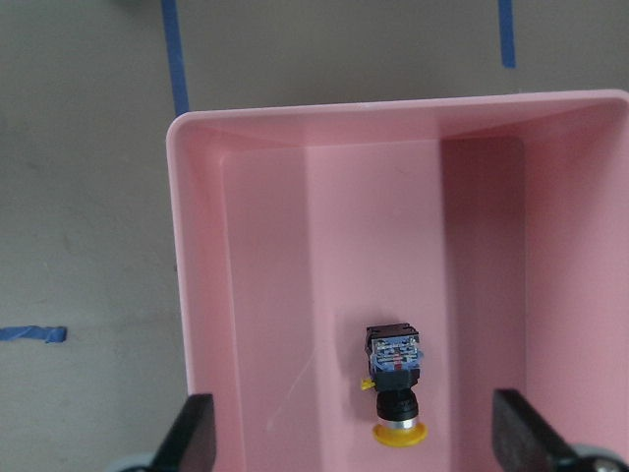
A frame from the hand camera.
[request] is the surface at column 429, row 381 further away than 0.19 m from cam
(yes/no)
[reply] Yes.
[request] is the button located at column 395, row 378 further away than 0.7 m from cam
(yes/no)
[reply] No.
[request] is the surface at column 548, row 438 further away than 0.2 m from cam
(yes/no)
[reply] No.
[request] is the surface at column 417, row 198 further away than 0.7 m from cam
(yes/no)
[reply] No.
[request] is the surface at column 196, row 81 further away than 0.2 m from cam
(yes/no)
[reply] Yes.
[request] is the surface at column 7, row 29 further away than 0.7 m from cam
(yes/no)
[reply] No.
